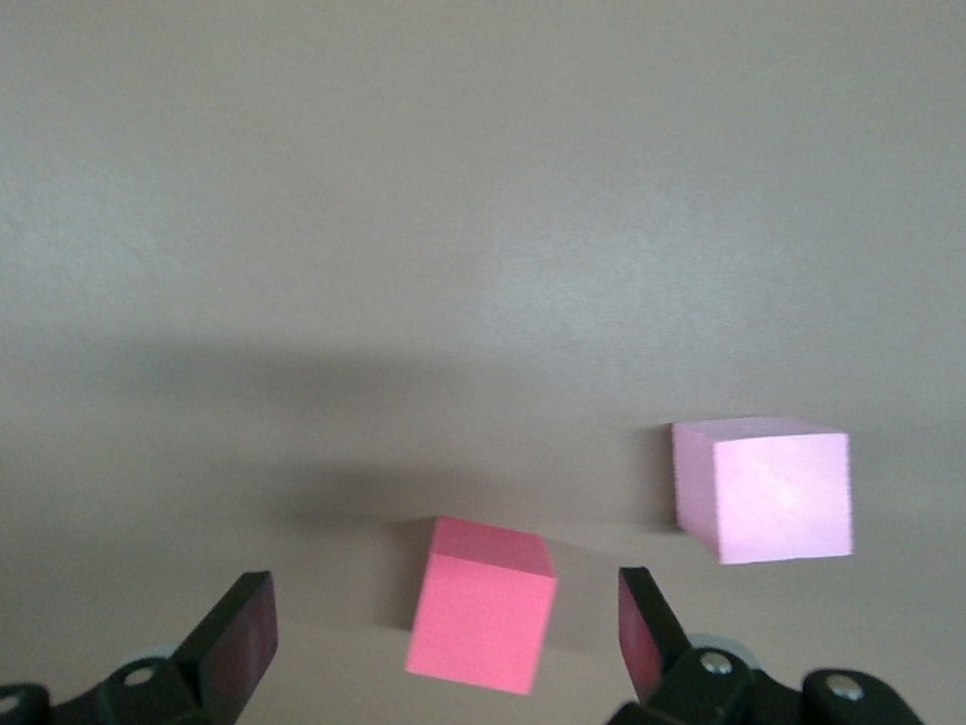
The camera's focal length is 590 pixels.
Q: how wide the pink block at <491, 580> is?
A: Probably around 0.060 m.
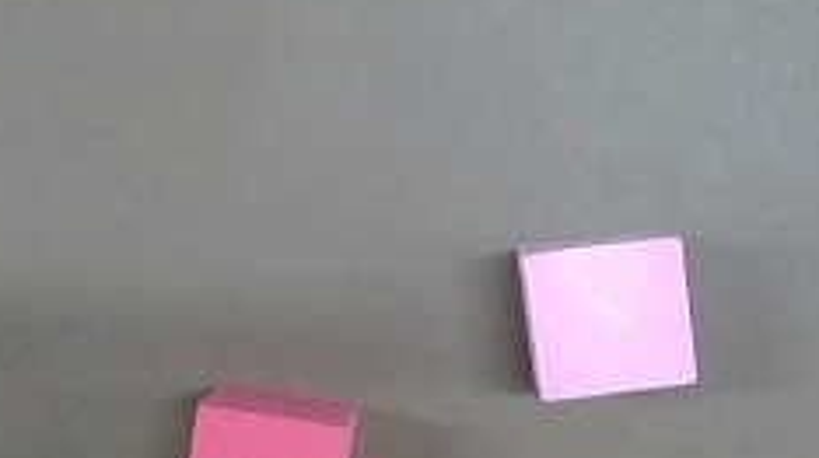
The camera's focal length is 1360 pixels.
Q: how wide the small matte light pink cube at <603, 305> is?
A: Probably around 0.062 m.
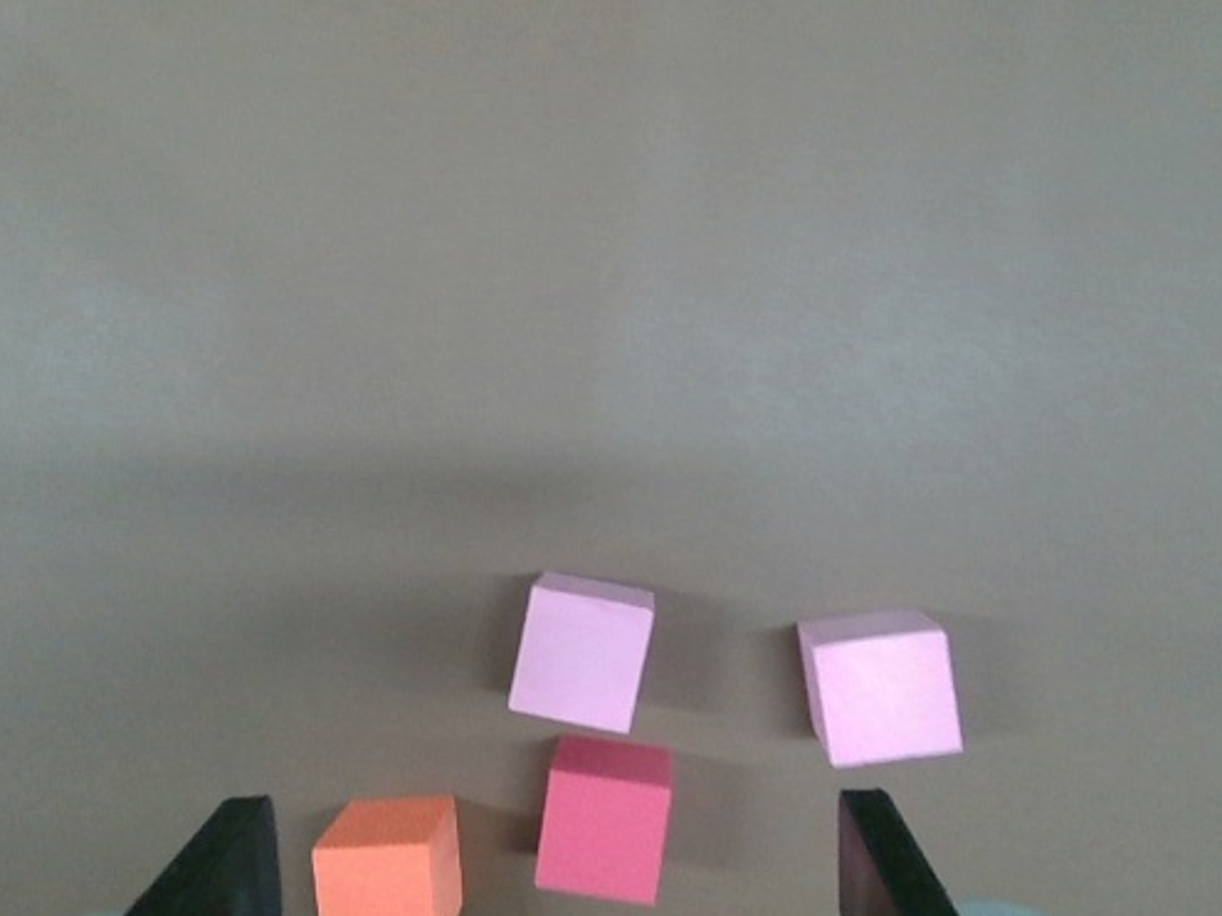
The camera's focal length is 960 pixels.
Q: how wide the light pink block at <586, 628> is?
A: Probably around 0.060 m.
